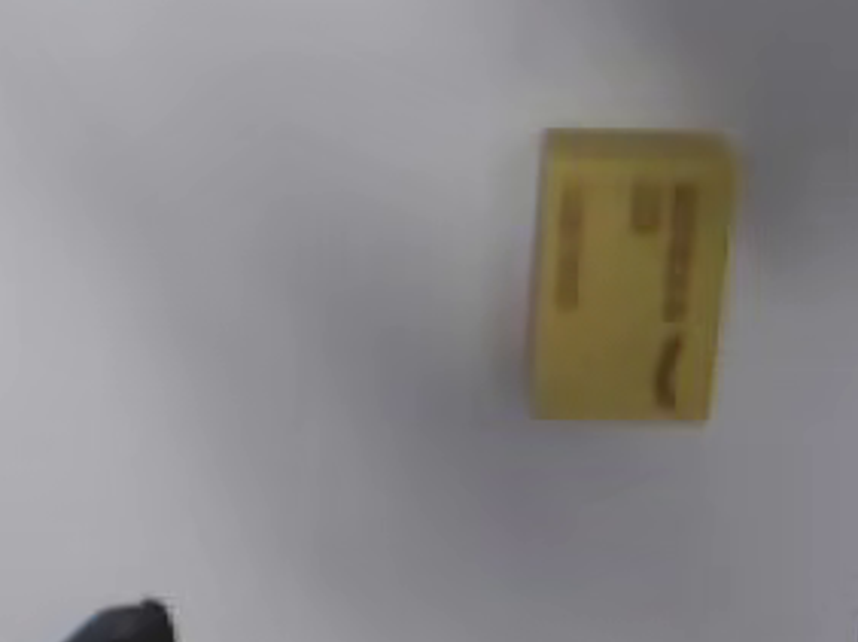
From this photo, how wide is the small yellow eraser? 0.021 m
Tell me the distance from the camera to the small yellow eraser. 0.164 m
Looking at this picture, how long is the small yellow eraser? 0.033 m
